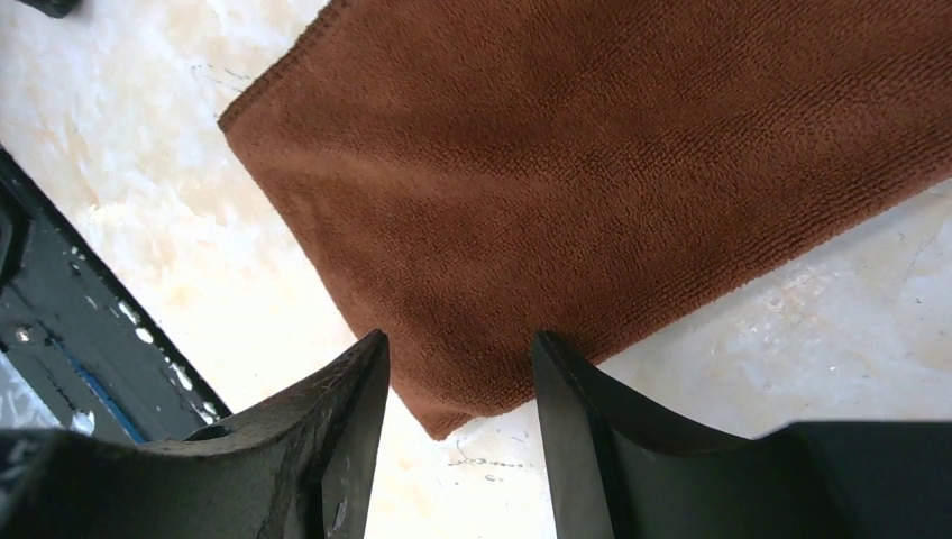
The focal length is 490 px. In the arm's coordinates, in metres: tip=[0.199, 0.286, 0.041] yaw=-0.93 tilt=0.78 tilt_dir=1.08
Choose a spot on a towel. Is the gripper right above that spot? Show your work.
Towel: pixel (537, 163)
Where the gripper would land: (481, 326)
Offset right in the picture ≈ 0.019 m
Offset up in the picture ≈ 0.053 m
Picture right, in the arm's axes = (cos(yaw), sin(yaw)) = (cos(-0.93), sin(-0.93)) = (0.598, -0.802)
Picture up, in the arm's axes = (-sin(yaw), cos(yaw)) = (0.802, 0.598)
Move = offset right × picture right + offset up × picture up = 0.019 × (0.598, -0.802) + 0.053 × (0.802, 0.598) = (0.054, 0.016) m
New position = tip + move = (0.199, 0.286) + (0.054, 0.016) = (0.253, 0.302) m
Distance to move = √(0.054² + 0.016²) = 0.056 m
Lined up (within 0.02 m)? 0.056 ≥ 0.02, so no
